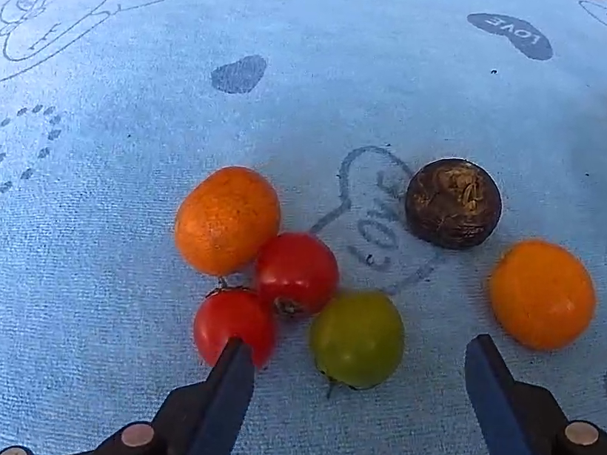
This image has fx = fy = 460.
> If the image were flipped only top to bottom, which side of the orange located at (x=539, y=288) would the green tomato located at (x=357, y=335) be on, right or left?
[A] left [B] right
A
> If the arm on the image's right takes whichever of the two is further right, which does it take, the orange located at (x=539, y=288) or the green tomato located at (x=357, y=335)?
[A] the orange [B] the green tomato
A
